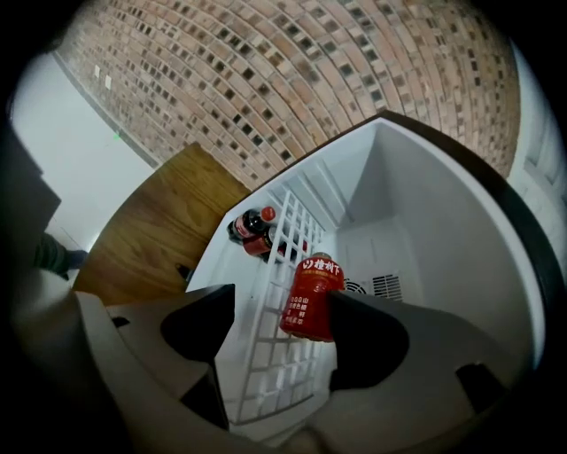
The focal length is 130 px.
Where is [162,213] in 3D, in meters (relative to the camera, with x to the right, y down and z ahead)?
(-0.323, -0.023, 0.288)

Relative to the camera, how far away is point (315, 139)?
559 mm

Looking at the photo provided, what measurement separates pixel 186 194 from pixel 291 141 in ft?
1.688

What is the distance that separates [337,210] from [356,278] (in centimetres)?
15.6

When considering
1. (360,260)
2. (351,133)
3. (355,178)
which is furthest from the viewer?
(360,260)

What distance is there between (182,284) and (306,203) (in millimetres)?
372

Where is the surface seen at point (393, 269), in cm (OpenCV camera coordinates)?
(21.3, 9.0, 20.1)

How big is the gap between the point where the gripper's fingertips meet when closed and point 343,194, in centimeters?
22.8

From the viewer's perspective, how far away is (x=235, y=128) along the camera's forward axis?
0.568 meters

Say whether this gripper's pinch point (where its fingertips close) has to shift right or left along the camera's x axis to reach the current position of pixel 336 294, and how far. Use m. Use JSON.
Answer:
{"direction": "right", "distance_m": 0.041}

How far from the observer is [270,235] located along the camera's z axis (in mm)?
326

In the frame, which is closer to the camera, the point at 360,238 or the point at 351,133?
the point at 351,133

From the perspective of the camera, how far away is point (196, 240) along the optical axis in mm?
345

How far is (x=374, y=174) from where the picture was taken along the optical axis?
204 millimetres

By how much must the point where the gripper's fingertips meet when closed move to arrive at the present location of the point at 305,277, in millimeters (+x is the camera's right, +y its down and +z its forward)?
(35, 15, 48)

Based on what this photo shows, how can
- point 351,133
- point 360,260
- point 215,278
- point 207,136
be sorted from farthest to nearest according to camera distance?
1. point 207,136
2. point 215,278
3. point 360,260
4. point 351,133

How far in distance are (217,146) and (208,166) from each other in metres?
0.328

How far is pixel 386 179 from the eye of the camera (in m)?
0.200

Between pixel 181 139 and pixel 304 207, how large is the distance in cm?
90.1

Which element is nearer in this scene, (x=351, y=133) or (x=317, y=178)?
(x=351, y=133)

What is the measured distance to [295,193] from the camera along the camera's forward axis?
0.282 metres

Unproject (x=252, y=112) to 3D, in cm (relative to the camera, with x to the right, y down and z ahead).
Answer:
(-13.2, -50.1, 49.9)

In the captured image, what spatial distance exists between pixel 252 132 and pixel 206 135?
11.13 inches

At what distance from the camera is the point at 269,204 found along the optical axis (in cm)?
31.6

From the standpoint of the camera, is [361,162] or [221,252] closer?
[361,162]

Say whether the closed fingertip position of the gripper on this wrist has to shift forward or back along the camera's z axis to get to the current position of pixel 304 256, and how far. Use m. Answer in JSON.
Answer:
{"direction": "forward", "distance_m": 0.152}

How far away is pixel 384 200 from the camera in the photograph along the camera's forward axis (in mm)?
236
